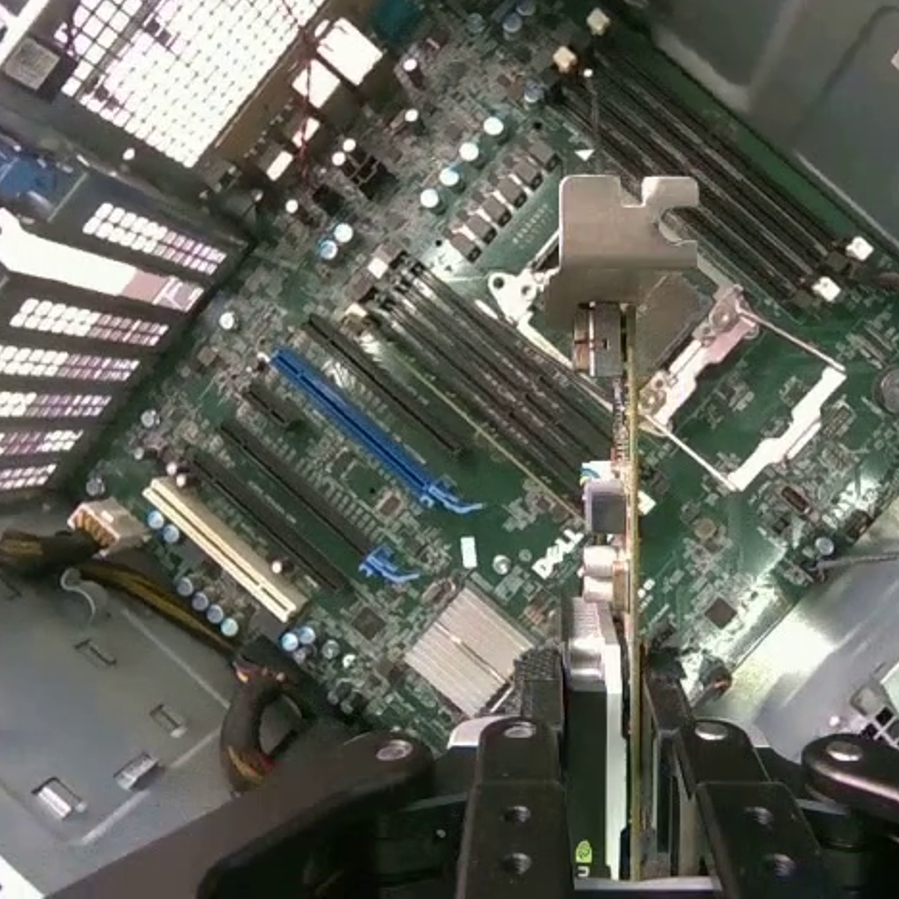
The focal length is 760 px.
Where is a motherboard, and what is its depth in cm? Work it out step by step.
Location: (352, 465)
Edges: (281, 206), (770, 628)
Size in pixels = sqrt((770 - 281)**2 + (628 - 206)**2) = 646 px
Actual size ~ 28.3 cm
Distance from the camera = focal length * actual size / size in pixels = 760 * 28.3 / 646 = 33.3 cm
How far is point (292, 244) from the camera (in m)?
0.339
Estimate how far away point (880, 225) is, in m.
0.313
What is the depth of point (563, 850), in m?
0.076
